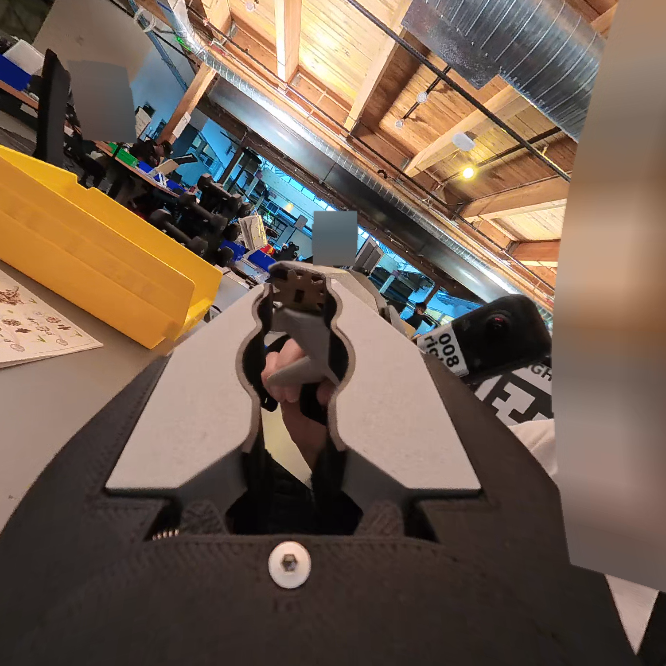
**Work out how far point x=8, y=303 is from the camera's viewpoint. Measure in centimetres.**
About 30.6 centimetres.

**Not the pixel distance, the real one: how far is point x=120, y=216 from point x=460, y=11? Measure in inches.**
Somewhere around 96.4 inches.

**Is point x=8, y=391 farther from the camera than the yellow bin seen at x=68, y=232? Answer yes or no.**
No

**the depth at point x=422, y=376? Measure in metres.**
Roughly 0.090 metres from the viewpoint.

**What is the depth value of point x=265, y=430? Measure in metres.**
About 0.414 metres.

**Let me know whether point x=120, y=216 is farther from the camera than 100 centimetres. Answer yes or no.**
No

